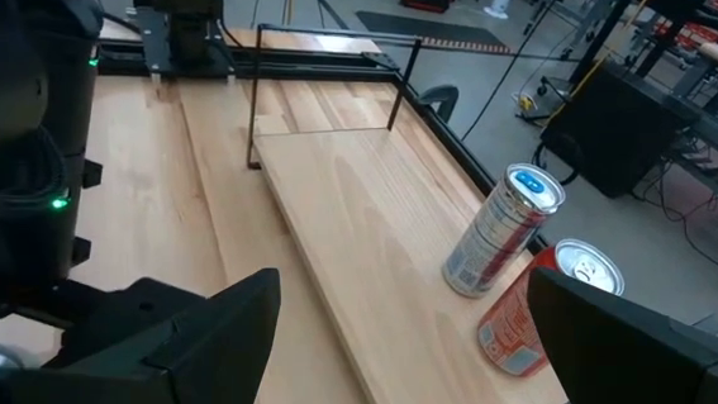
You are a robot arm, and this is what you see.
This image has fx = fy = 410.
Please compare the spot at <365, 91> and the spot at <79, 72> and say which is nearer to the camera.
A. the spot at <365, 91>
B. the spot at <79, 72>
B. the spot at <79, 72>
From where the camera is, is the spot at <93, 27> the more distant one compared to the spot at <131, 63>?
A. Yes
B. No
B. No
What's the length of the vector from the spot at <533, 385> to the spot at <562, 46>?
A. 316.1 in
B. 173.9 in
B. 173.9 in
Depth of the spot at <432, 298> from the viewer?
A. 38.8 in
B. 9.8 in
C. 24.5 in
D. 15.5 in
D. 15.5 in
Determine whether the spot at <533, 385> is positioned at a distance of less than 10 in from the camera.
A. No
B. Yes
A. No
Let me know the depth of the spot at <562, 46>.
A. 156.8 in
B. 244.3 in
A. 156.8 in
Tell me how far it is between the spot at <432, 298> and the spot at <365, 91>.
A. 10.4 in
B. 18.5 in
B. 18.5 in
